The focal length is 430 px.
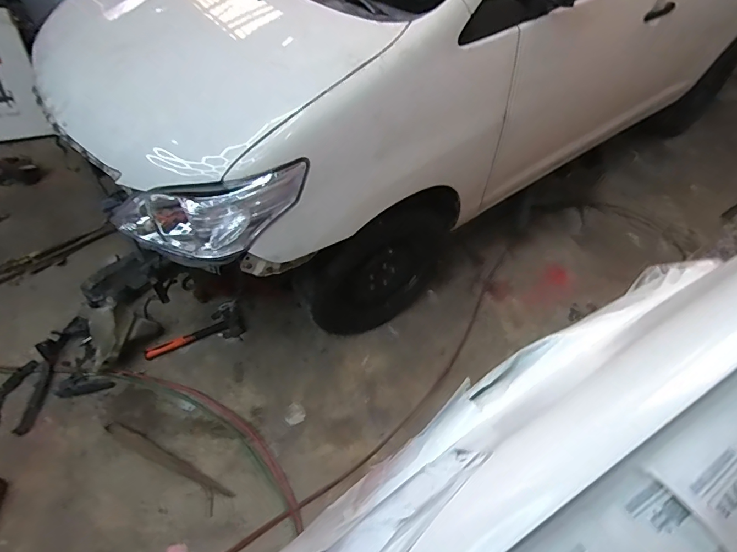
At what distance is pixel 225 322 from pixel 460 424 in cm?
140.4

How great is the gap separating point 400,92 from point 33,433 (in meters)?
1.695

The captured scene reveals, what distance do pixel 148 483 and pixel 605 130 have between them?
2.615 metres

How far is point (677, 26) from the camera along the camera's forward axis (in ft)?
6.740

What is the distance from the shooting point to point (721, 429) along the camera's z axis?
0.408 metres

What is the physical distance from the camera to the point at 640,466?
399mm

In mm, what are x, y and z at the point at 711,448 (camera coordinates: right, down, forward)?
(318, 160, 400)

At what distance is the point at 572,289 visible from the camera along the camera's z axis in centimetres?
209.0

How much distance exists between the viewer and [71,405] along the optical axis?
5.275ft

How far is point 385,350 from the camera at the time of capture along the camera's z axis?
6.222ft

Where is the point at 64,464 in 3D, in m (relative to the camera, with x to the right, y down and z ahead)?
(-1.011, 0.626, 1.434)

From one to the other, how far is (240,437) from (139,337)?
59.1cm

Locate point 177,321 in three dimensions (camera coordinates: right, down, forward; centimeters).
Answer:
(-87.2, 20.7, 197.1)

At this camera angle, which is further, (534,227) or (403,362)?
(534,227)

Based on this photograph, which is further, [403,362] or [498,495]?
[403,362]

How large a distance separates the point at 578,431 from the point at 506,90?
1320 millimetres

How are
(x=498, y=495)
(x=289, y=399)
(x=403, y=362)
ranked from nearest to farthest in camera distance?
1. (x=498, y=495)
2. (x=289, y=399)
3. (x=403, y=362)

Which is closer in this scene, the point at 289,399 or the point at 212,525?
the point at 212,525

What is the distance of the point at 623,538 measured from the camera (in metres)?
0.376

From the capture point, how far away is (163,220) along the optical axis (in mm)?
1248

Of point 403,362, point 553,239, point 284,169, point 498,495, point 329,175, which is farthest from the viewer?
point 553,239

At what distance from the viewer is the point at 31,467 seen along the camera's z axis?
1.419 m

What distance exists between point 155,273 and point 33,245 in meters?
1.241
